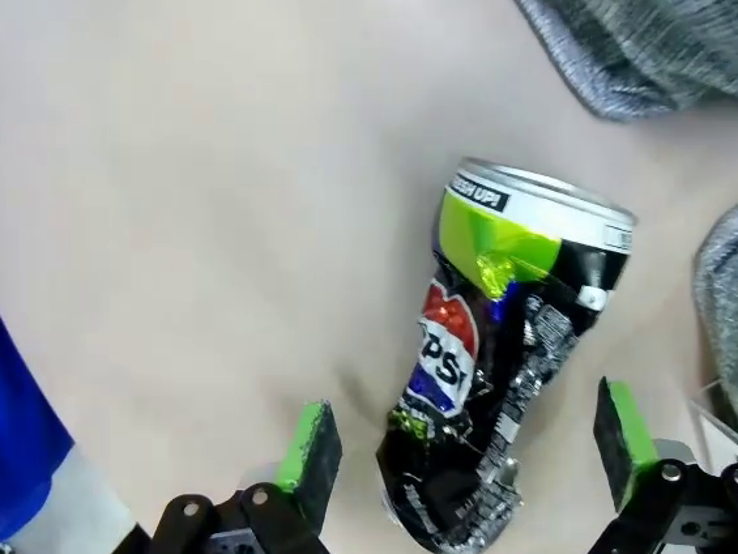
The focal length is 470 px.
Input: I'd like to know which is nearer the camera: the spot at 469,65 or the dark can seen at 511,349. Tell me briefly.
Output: I'd say the dark can seen at 511,349.
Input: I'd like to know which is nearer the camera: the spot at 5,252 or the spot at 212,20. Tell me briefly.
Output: I'd say the spot at 212,20.
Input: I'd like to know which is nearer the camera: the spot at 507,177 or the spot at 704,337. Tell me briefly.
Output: I'd say the spot at 507,177.
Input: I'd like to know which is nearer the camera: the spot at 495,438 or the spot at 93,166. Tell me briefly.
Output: I'd say the spot at 495,438.
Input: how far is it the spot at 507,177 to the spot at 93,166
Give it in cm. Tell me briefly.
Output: roughly 17.7 cm
